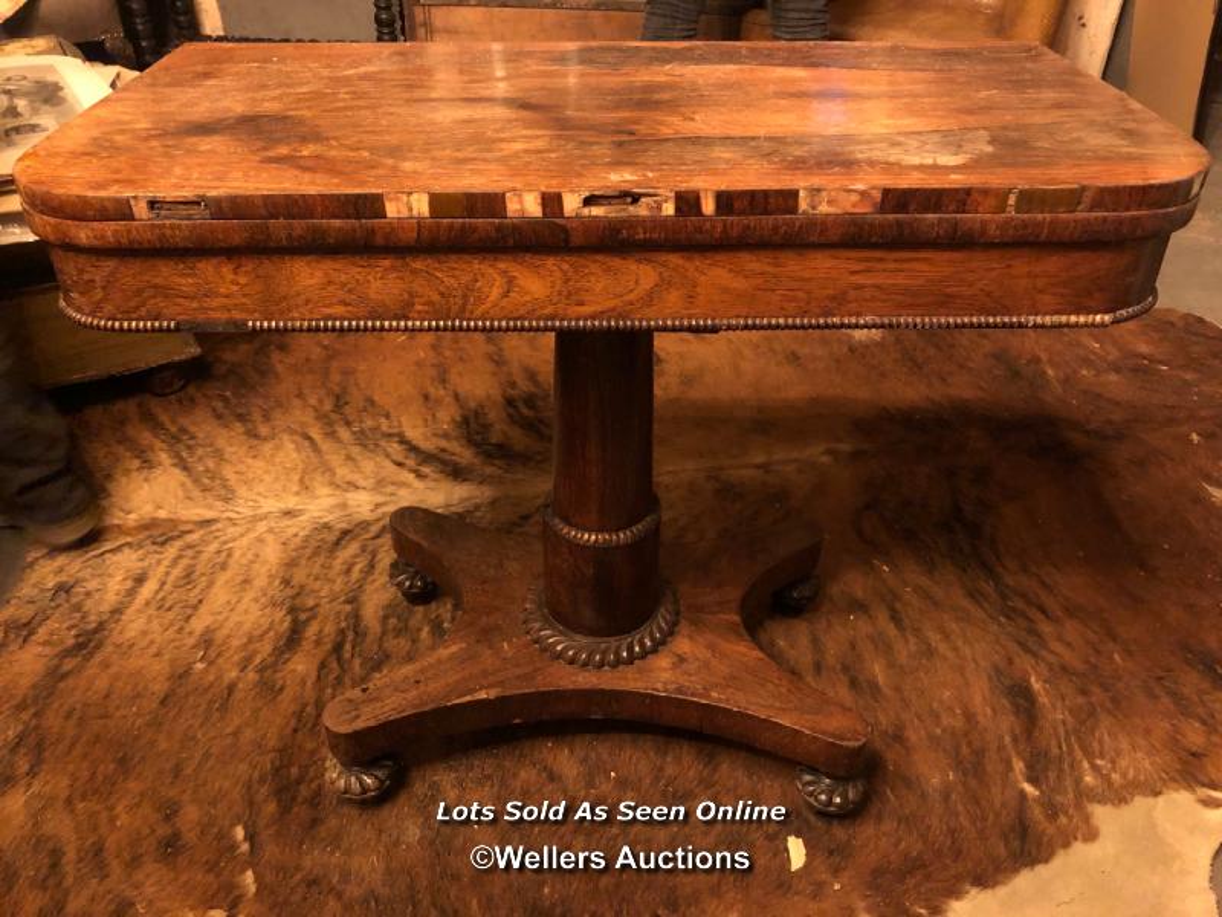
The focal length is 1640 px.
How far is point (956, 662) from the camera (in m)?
1.652
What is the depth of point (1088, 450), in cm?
200.5
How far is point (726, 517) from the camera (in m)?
1.868
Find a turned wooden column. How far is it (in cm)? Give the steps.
Location: (602, 485)
Opposite edges: (599, 635), (605, 332)
Size in the image = sqrt((605 - 599)^2 + (635 - 332)^2) = 303 px
Actual size: about 27.0 cm
Depth = focal length * actual size / size in the image = 1640 * 27.0 / 303 = 146.1 cm
